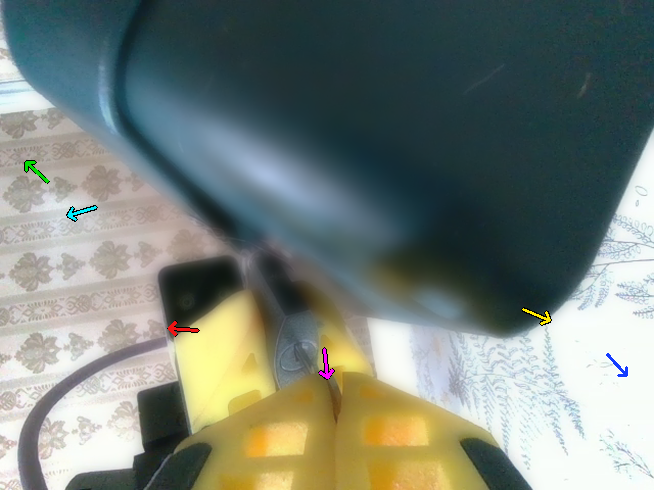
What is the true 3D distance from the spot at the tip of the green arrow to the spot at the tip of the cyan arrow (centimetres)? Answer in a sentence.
The spot at the tip of the green arrow and the spot at the tip of the cyan arrow are 12.6 centimeters apart.

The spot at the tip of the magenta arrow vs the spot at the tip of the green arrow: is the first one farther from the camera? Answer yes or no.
No

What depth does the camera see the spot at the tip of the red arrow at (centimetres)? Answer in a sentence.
The spot at the tip of the red arrow sits 19.1 centimeters from the camera.

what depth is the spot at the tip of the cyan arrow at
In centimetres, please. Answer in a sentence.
Looking through the camera, the spot at the tip of the cyan arrow is about 71.4 centimeters away.

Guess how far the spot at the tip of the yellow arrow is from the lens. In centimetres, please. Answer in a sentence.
The distance from the camera to the spot at the tip of the yellow arrow comes out to 17.3 centimeters.

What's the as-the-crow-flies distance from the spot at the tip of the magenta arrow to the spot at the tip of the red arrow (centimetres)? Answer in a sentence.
The distance separating the spot at the tip of the magenta arrow and the spot at the tip of the red arrow is roughly 13.0 centimeters.

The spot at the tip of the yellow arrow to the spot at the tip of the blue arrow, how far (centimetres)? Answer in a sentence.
The actual distance between the spot at the tip of the yellow arrow and the spot at the tip of the blue arrow is close to 4.0 centimeters.

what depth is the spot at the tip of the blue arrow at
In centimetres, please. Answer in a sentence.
Relative to the camera, the spot at the tip of the blue arrow sits at a depth of 13.6 centimeters.

